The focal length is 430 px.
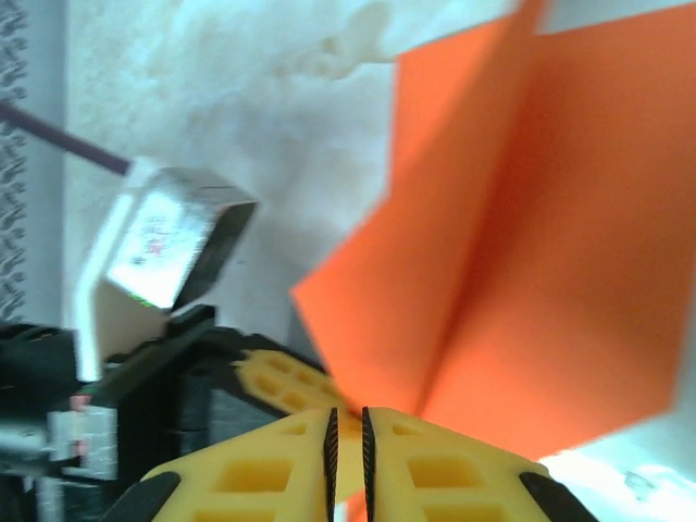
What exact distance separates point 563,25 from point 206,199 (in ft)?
0.37

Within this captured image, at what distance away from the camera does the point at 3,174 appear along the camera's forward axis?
53.6 centimetres

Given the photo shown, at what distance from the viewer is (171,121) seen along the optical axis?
30.7 cm

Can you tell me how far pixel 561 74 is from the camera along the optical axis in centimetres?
11.9

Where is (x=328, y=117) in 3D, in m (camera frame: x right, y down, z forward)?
(-0.008, -0.065, 0.189)

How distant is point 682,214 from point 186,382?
0.492 feet

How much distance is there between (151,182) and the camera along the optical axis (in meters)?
0.13

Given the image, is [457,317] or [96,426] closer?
[96,426]

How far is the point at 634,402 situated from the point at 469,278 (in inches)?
2.19

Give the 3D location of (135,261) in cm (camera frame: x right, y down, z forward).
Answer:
(-6.5, -0.1, 13.1)

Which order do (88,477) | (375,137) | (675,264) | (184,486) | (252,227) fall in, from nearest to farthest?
1. (184,486)
2. (675,264)
3. (88,477)
4. (375,137)
5. (252,227)

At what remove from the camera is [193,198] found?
0.13 metres

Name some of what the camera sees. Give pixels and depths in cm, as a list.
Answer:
- creased paper (544,239): 12.4 cm

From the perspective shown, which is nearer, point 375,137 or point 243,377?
point 243,377

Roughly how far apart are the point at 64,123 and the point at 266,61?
1.615 feet

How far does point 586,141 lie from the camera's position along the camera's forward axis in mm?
115

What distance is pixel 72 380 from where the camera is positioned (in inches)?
5.93

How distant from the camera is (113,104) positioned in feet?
1.31
